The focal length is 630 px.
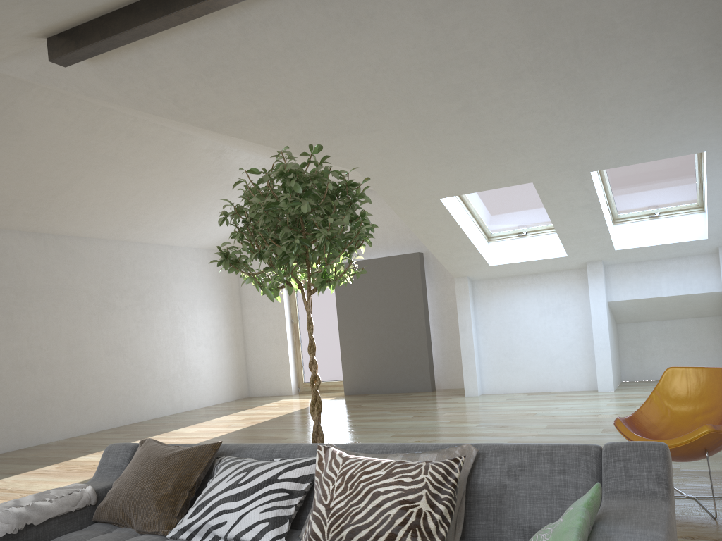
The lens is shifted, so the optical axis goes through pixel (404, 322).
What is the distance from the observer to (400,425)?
6983 millimetres

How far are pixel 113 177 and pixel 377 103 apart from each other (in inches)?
162

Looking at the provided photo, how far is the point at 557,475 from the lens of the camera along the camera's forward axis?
2.07m

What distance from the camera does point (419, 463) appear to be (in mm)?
2000

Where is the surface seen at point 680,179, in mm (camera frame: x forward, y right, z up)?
(6984, 3077, 1598)

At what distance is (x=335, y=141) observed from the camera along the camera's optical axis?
6.10m

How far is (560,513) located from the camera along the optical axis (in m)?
2.02

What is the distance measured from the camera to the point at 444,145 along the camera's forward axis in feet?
19.8

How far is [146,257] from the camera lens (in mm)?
9900

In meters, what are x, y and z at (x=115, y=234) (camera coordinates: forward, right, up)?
(9.22, -4.26, 1.30)

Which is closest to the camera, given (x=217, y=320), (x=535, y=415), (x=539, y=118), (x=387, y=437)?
(x=539, y=118)

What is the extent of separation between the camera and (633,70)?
495 cm

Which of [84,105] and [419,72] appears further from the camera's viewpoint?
[84,105]

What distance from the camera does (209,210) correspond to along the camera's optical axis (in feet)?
32.1

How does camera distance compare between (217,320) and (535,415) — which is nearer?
(535,415)

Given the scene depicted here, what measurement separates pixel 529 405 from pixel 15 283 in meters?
6.64

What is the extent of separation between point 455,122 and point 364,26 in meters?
1.32

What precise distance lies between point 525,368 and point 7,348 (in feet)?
22.1

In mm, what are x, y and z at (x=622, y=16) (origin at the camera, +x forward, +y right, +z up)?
(4466, 1560, 2185)

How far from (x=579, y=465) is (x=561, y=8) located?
3633mm

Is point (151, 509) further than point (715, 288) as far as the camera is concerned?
No

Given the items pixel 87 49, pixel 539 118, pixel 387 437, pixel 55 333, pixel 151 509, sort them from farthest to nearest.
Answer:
pixel 55 333
pixel 387 437
pixel 539 118
pixel 87 49
pixel 151 509

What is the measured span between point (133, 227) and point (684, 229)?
759 centimetres
